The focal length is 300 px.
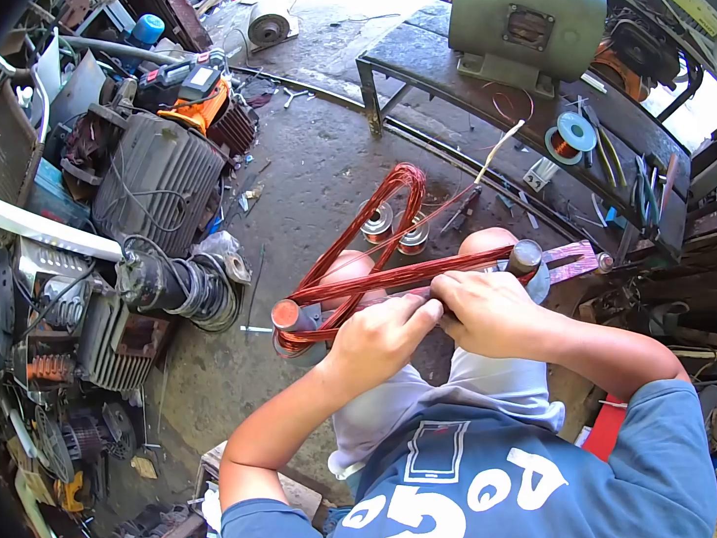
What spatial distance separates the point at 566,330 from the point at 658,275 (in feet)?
2.773

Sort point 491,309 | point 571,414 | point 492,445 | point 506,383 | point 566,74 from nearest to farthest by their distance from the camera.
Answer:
point 491,309, point 492,445, point 506,383, point 566,74, point 571,414

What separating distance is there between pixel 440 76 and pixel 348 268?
20.86 inches

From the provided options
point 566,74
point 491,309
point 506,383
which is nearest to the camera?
point 491,309

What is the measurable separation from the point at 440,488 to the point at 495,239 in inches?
14.30

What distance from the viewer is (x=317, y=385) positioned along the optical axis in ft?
1.053

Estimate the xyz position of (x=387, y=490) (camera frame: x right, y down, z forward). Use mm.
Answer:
(24, 273, 299)

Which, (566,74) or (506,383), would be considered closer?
(506,383)

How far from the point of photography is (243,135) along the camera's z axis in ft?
3.310

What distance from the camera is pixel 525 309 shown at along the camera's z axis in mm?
267

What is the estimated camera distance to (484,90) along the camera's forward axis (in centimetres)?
56.9

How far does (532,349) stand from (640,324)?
1029 mm

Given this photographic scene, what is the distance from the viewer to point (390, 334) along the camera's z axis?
11.25 inches

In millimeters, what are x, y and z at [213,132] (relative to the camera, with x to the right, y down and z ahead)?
(-518, -456, 875)

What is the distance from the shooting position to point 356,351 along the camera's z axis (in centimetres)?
30.0

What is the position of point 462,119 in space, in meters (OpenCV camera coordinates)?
(0.362, -0.548, 0.953)

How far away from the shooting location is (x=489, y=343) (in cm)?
26.6

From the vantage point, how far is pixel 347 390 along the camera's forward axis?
1.012ft

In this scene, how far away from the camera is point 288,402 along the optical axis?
0.328 m

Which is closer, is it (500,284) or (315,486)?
(500,284)

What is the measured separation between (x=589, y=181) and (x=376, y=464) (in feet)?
2.370

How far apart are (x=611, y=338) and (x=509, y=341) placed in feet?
0.419
